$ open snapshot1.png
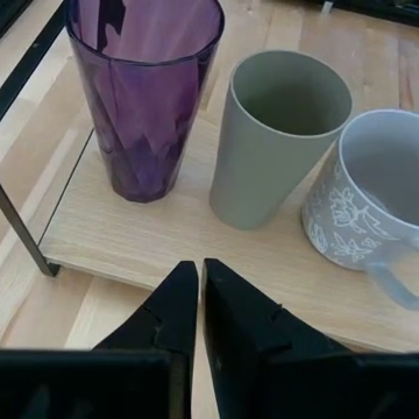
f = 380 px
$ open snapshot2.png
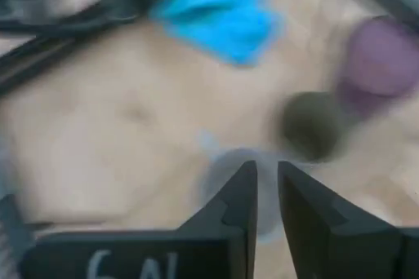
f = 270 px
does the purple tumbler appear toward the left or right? Right.
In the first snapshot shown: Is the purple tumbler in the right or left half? Left.
